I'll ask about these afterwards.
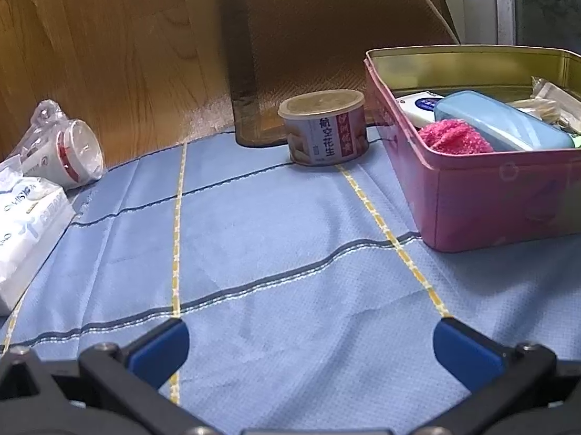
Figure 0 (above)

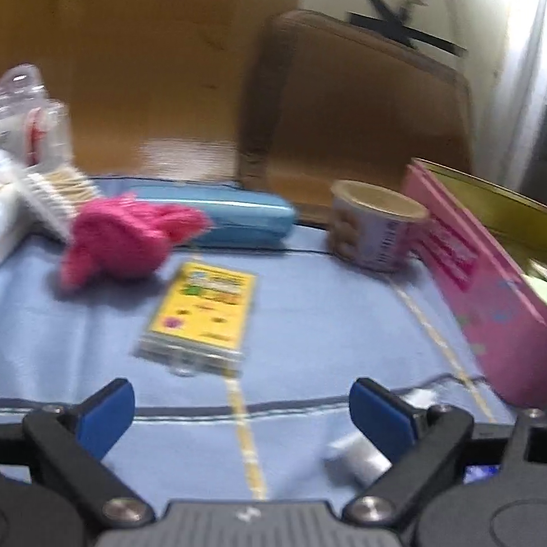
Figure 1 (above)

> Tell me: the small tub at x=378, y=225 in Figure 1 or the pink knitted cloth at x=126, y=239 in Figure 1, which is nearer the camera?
The pink knitted cloth is the nearer one.
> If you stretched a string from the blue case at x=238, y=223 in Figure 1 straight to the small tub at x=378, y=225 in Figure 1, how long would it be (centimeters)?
About 11.2 centimetres apart.
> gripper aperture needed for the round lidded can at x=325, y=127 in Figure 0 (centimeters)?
7.6 centimetres, roughly.
